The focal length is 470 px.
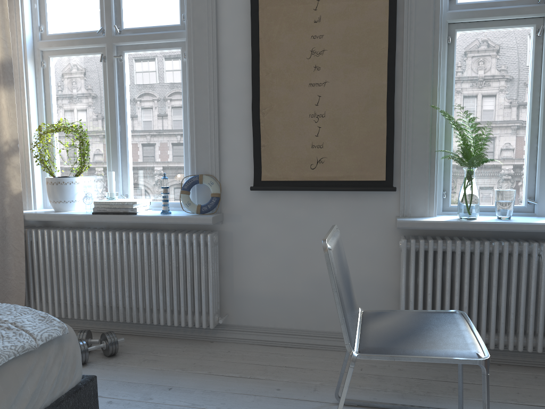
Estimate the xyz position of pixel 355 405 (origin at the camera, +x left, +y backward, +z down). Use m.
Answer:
(-0.36, -2.03, 0.83)

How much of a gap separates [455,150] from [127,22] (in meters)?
2.06

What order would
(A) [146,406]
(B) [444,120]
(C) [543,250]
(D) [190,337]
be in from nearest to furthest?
(A) [146,406] < (C) [543,250] < (B) [444,120] < (D) [190,337]

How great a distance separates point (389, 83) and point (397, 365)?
4.75 ft

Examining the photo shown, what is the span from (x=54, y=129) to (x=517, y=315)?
2805 millimetres

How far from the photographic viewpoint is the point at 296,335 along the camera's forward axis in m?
2.69

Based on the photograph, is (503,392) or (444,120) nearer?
(503,392)

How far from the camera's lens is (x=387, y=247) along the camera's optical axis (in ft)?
8.36

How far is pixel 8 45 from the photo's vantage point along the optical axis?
2668 millimetres

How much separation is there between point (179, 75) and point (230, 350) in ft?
5.36

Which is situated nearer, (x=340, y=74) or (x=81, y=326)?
(x=340, y=74)

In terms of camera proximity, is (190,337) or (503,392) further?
(190,337)

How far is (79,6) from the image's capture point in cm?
292

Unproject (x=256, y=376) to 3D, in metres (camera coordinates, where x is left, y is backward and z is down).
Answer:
(0.08, -2.32, 0.80)

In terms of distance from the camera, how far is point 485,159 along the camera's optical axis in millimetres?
2292

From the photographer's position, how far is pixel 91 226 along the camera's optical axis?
9.60ft

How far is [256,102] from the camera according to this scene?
2575 mm

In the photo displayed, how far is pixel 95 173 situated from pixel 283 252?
133 cm

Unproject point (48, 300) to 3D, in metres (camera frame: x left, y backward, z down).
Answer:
(1.39, -2.93, 0.54)

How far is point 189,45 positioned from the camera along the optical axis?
2648 mm

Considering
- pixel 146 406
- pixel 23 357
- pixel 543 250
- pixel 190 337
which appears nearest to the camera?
pixel 23 357

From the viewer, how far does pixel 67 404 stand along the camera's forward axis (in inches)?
58.3

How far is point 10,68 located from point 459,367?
2.77m
